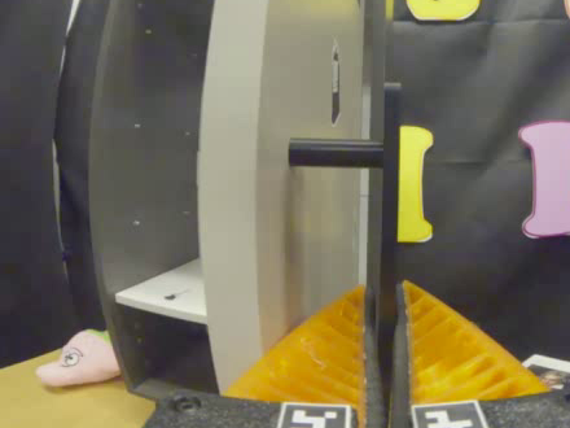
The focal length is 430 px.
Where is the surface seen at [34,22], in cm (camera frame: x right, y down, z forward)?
(-42.7, -30.3, 51.6)

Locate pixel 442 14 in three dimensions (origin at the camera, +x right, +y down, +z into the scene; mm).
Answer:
(267, -390, 607)

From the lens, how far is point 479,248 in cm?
67.1

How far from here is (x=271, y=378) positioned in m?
0.09

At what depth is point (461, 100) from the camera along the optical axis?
2.078ft

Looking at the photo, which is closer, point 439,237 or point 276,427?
point 276,427

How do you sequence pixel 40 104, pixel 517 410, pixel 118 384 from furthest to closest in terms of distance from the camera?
pixel 40 104 > pixel 118 384 > pixel 517 410

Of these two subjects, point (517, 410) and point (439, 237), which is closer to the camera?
point (517, 410)

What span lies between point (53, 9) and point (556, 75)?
2.883 ft

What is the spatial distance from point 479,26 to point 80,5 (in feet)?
2.30

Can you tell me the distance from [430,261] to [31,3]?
83.5cm

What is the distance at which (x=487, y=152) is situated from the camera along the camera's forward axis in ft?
2.08

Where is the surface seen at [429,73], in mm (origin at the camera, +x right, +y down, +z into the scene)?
(244, -270, 640)

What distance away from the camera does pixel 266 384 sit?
8.4 centimetres

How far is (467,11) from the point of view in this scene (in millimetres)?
592

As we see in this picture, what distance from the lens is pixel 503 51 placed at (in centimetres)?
59.5

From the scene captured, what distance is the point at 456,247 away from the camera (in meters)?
0.68

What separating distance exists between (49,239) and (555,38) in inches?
37.16

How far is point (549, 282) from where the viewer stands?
647mm

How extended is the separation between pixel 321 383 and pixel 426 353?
0.086 ft

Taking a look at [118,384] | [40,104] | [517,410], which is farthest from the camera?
[40,104]

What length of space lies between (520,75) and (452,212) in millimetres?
298
